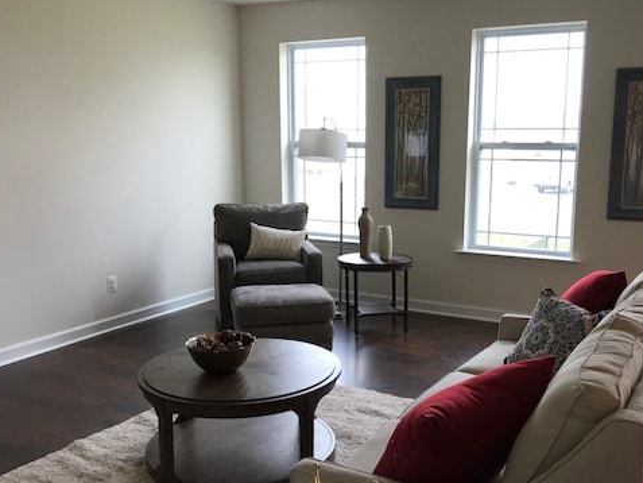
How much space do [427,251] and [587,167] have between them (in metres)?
1.41

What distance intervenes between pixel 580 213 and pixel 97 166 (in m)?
3.53

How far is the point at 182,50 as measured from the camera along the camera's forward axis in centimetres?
570

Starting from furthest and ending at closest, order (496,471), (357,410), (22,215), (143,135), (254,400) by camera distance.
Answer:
(143,135) → (22,215) → (357,410) → (254,400) → (496,471)

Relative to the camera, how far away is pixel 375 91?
5.64 m

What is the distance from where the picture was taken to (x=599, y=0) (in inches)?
183

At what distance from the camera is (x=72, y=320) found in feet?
16.1

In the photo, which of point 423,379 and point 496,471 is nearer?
point 496,471

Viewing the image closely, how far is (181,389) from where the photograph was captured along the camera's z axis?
2686 millimetres

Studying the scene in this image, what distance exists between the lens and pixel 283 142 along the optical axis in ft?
20.5

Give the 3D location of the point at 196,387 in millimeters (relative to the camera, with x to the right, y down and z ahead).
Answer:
(-496, 581, 2697)

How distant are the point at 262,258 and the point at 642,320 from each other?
11.4ft

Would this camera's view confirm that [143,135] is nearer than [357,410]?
No

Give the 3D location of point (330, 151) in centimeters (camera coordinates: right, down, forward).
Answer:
(7, -68, 519)

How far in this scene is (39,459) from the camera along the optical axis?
3.05 metres

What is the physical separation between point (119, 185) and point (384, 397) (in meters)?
2.74

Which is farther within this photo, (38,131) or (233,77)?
(233,77)

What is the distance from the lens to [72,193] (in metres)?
4.84

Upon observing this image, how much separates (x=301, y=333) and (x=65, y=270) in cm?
178

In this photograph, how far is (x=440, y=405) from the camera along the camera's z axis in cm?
157

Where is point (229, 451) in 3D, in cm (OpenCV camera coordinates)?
(-41, 93, 299)

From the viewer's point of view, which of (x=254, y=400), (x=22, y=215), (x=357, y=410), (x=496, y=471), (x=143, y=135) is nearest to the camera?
(x=496, y=471)

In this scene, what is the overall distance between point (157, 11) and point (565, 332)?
433cm
